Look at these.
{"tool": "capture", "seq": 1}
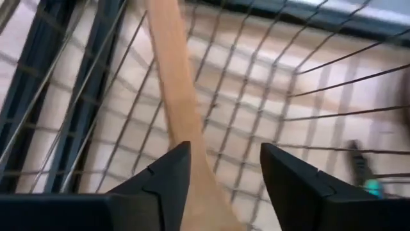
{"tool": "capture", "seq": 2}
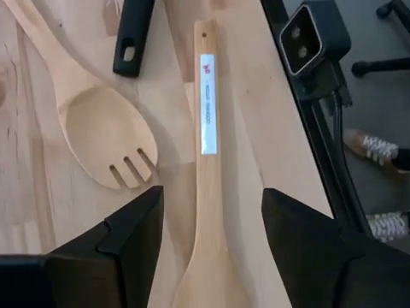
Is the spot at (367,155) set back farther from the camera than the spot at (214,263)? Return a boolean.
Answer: true
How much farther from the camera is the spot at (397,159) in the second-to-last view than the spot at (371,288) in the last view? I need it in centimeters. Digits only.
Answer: 18
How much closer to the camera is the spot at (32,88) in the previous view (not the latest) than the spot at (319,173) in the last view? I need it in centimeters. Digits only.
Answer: 5
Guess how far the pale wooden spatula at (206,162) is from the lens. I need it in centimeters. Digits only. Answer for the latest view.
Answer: 23
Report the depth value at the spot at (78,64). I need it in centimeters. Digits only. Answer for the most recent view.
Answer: 23
